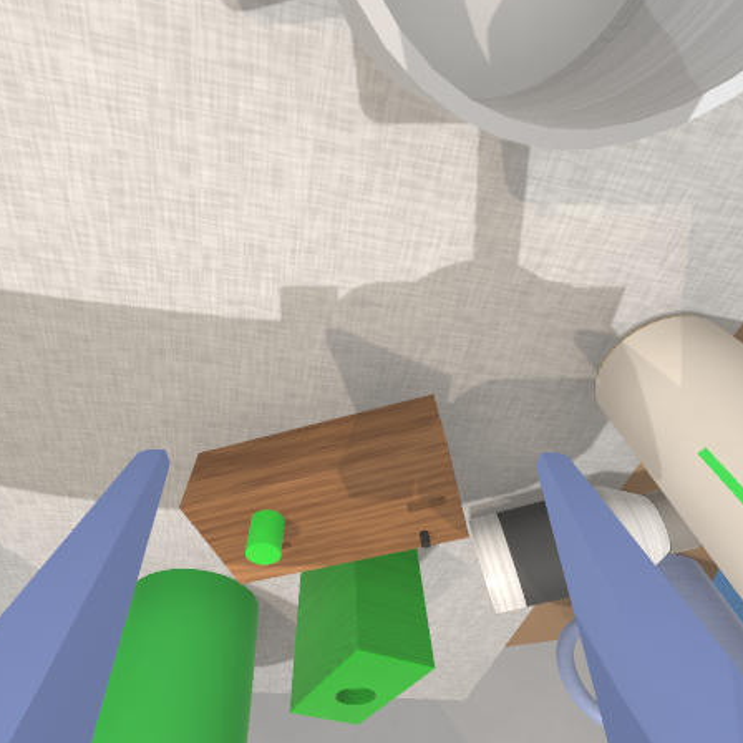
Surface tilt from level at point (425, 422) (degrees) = 90
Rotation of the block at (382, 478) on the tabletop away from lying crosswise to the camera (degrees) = 16
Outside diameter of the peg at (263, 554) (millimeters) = 14
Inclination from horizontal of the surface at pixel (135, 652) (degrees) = 87
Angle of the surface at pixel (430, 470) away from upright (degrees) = 90
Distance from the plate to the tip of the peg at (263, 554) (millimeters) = 17
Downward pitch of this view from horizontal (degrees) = 58
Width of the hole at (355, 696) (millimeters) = 19
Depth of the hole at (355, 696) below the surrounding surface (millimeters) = 7
